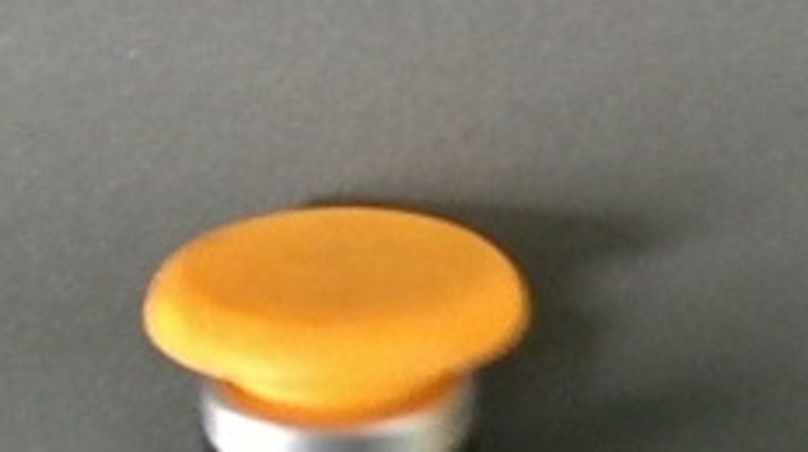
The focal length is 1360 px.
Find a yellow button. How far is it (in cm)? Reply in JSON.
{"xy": [334, 313], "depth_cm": 13.4}
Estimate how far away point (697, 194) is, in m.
0.154
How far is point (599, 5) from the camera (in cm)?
15.0
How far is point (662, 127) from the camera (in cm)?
15.2
